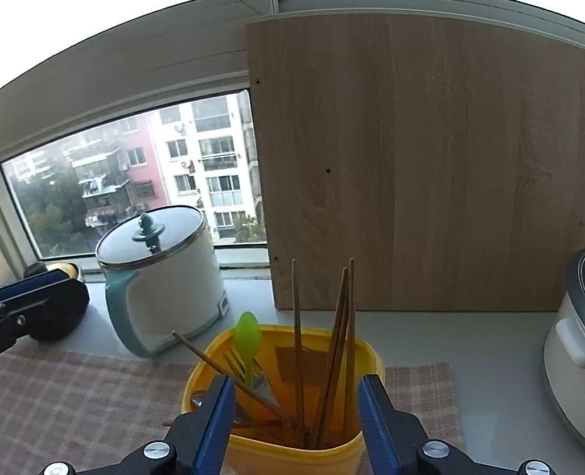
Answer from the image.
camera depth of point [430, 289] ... 467 millimeters
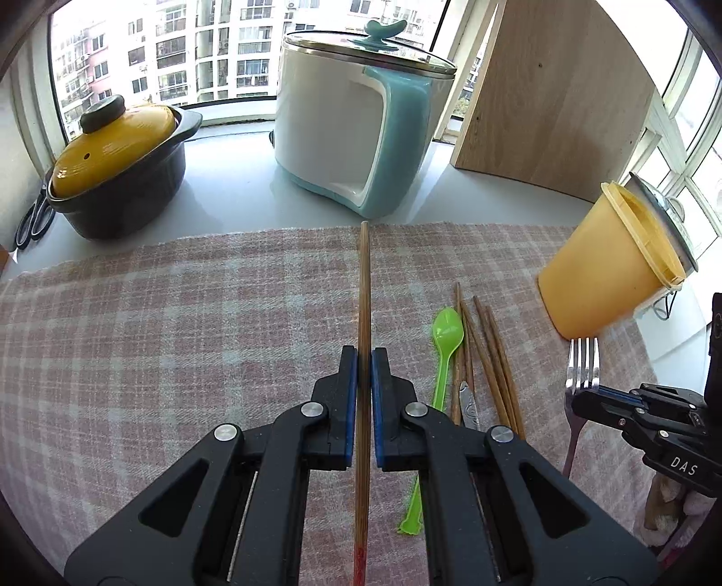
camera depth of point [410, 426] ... 73 millimeters
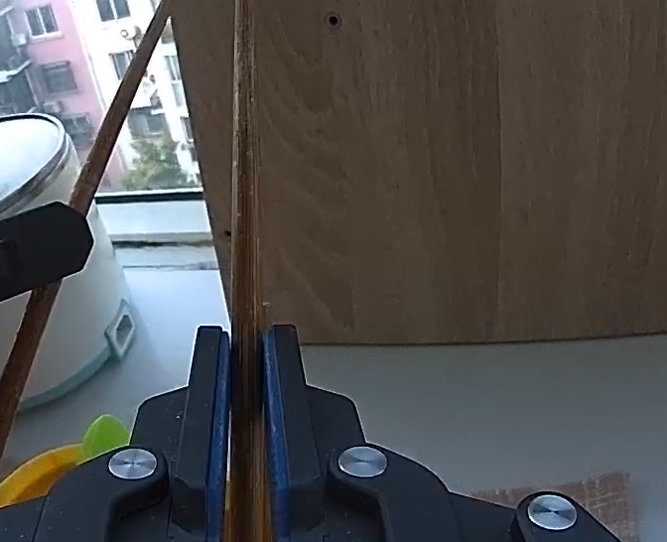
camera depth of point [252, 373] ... 116 millimeters
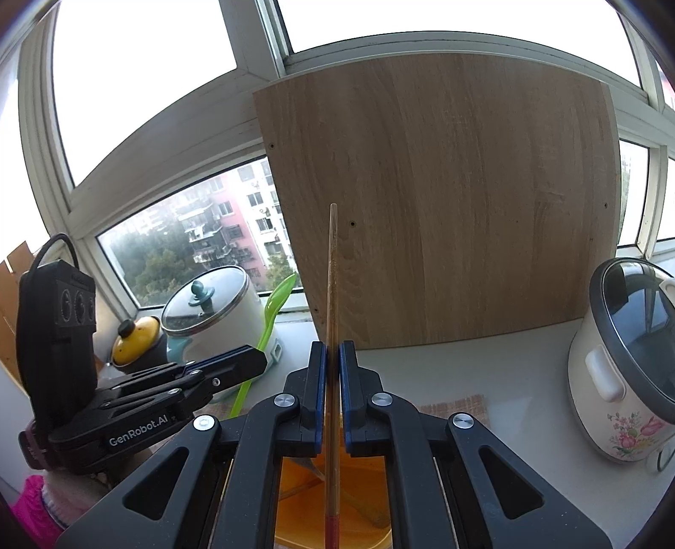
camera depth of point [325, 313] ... 391 millimeters
